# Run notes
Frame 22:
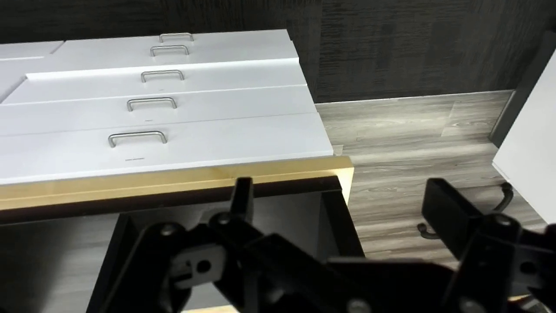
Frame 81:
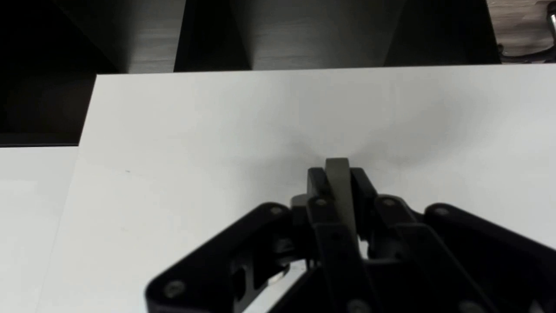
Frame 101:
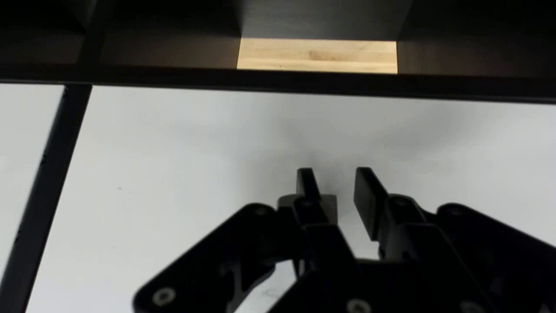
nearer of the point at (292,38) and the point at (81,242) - the point at (81,242)
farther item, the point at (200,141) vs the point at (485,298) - the point at (200,141)
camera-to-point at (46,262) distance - 0.7 ft
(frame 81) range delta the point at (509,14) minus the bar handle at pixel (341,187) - 5.6 ft
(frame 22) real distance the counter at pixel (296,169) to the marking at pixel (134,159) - 1.0 ft
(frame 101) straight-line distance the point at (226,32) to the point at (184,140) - 1.6 ft
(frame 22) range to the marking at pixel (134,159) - 2.0 ft
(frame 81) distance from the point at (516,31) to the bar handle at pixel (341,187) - 8.1 ft
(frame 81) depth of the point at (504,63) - 7.0 ft
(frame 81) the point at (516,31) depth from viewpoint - 6.5 ft
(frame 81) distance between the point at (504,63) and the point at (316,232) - 8.5 ft
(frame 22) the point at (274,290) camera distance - 0.3 ft
